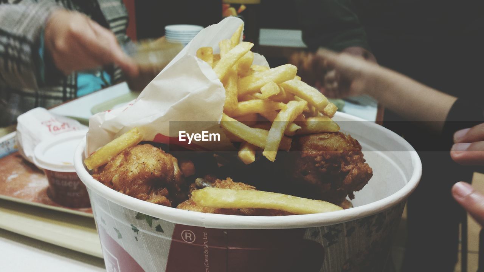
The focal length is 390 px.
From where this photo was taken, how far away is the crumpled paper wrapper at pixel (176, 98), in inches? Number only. 10.8
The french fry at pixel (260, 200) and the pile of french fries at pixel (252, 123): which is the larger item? pile of french fries
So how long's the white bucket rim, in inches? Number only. 6.9
